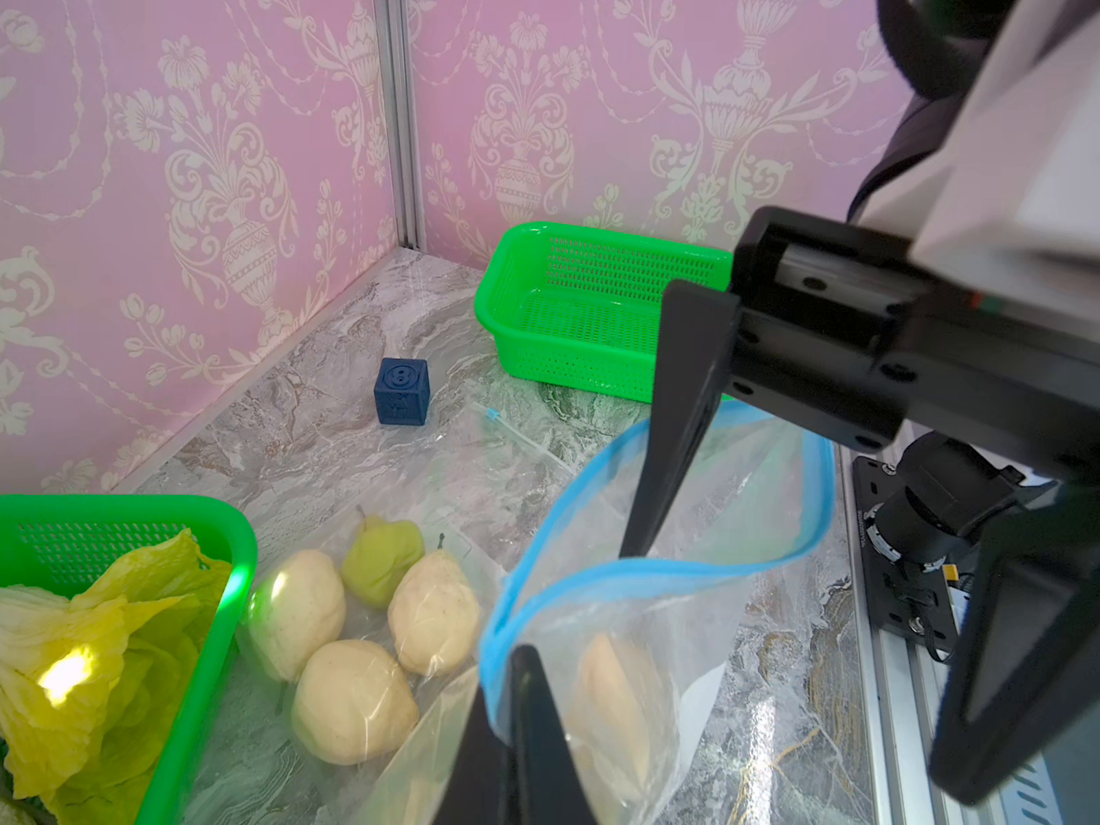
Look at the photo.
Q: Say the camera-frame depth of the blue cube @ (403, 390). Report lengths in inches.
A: roughly 20.6 inches
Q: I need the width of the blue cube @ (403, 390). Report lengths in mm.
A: roughly 62 millimeters
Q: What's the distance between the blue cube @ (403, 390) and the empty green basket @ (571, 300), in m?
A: roughly 0.333 meters
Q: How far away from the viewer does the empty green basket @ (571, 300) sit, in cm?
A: roughly 73.5 centimeters
